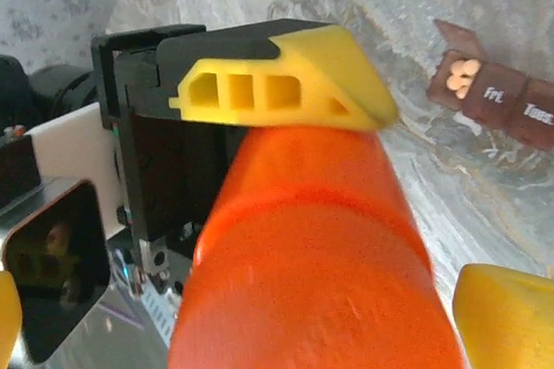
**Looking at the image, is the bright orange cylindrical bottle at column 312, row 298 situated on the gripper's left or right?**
right

